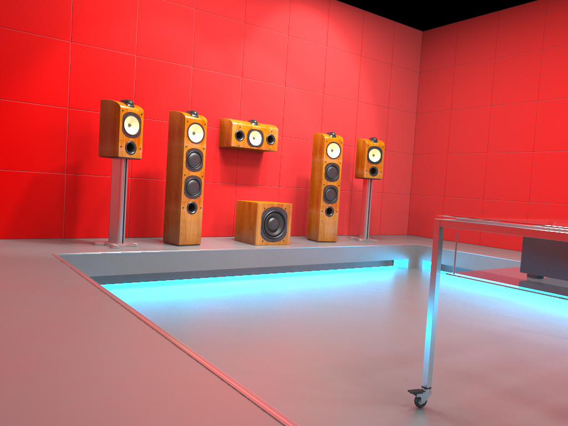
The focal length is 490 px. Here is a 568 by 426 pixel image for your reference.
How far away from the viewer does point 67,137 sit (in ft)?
12.4

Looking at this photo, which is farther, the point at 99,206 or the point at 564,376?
the point at 99,206

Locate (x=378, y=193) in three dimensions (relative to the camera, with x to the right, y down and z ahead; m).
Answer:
(1.10, -0.23, 5.78)

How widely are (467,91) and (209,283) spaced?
3.69 metres

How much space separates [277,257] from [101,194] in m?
1.50

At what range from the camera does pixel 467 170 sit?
547cm

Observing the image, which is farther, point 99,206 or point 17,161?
point 99,206

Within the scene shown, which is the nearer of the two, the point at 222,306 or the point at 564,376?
the point at 564,376

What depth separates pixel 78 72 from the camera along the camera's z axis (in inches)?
148

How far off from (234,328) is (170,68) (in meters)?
2.55

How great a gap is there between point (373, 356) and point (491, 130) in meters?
3.81

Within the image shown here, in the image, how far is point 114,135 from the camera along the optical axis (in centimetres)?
344

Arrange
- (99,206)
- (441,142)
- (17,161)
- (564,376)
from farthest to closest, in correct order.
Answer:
(441,142) > (99,206) > (17,161) > (564,376)

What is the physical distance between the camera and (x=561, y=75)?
4.67 m

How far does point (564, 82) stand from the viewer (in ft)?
15.2

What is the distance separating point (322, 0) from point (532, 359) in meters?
4.05

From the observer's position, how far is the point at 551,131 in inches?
186

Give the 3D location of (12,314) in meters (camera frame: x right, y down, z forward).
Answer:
(-0.95, 0.36, 1.72)

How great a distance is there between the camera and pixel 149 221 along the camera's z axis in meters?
4.19

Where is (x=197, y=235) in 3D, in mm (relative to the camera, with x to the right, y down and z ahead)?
(-679, 177, 3873)

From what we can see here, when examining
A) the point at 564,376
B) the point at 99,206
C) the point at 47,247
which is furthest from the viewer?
the point at 99,206

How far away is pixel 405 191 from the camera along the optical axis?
6.05m

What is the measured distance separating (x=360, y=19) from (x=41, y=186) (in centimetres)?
370
